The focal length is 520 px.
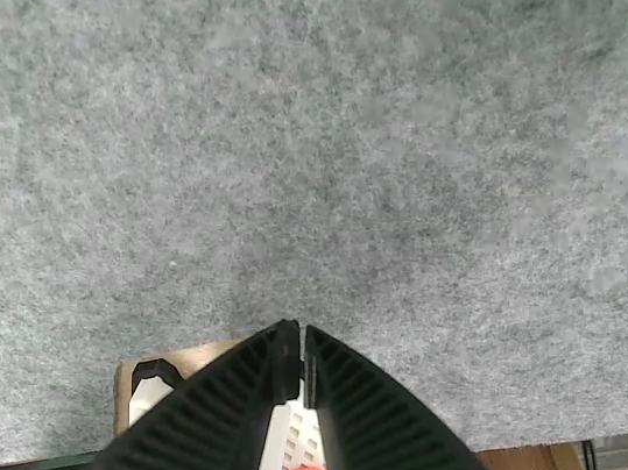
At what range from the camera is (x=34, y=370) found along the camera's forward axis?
0.834 ft

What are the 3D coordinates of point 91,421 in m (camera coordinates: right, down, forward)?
(-0.112, 0.094, 0.268)

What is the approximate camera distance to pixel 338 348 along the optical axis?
0.398 feet

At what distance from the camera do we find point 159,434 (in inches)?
3.55

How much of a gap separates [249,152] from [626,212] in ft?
0.45

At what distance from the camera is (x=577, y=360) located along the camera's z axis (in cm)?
21.7

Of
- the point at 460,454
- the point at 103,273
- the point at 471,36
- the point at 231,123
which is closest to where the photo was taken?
the point at 460,454

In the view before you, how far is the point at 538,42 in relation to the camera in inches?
6.34

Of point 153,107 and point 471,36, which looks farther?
point 153,107

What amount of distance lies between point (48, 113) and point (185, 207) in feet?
0.18

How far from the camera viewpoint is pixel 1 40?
18.0 centimetres

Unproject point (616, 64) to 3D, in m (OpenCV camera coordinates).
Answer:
(0.094, -0.053, 0.161)

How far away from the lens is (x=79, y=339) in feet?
0.79

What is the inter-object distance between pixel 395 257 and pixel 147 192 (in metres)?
0.10

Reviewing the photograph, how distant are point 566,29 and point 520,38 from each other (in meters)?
0.01

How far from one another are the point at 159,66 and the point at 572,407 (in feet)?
0.72

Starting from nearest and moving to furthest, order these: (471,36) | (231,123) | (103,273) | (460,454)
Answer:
(460,454) → (471,36) → (231,123) → (103,273)

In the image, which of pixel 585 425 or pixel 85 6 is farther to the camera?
pixel 585 425

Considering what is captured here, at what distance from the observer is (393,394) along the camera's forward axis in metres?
0.10

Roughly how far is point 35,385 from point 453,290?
0.668 ft

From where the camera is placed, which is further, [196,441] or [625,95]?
[625,95]

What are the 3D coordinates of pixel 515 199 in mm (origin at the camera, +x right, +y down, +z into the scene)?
(72, -13, 186)

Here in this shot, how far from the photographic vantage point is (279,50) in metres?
0.17
